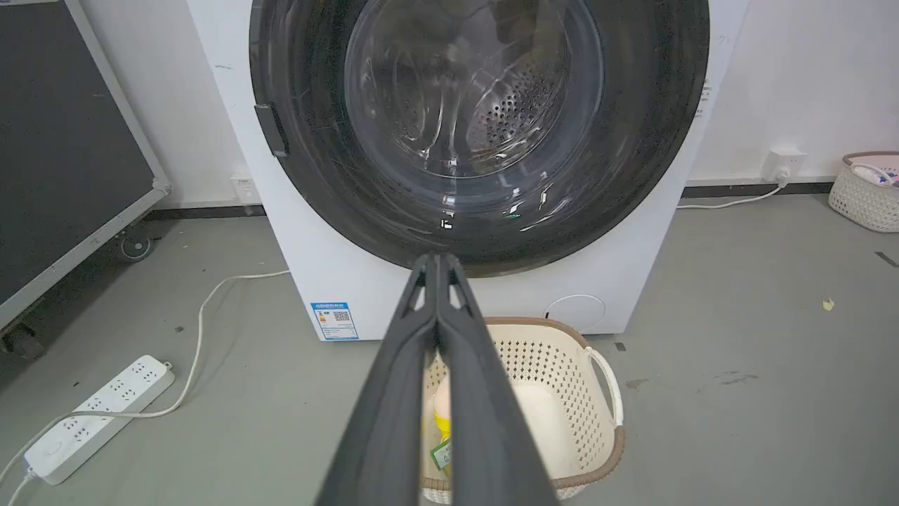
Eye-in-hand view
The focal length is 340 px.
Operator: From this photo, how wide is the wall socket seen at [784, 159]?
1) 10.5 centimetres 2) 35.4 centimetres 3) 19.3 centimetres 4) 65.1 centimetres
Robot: 1)
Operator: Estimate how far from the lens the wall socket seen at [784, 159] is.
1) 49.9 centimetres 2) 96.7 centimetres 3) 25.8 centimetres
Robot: 2)
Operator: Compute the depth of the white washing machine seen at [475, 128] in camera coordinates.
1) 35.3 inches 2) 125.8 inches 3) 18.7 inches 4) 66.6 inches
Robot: 3)
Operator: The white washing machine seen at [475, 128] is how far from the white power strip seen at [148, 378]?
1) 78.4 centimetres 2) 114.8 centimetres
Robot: 1)
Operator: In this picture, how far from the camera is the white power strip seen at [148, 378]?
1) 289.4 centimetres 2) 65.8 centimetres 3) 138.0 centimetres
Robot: 2)
